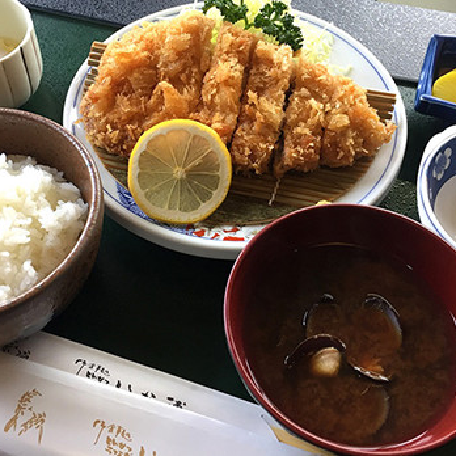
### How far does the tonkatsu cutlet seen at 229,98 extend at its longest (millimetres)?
It measures roughly 201 mm.

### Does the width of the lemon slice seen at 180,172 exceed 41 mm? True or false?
true

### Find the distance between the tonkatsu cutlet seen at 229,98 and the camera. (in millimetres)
It's 511 mm away.

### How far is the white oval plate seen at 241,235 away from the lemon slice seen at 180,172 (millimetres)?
Roughly 55 mm.

